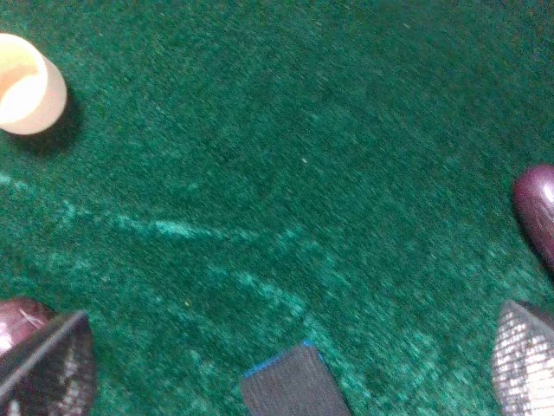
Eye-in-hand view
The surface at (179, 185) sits 36 cm from the camera.
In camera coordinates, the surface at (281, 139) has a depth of 36 cm.
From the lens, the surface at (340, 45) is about 37 cm away.
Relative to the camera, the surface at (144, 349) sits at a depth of 35 cm.
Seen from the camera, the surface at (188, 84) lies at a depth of 37 cm.
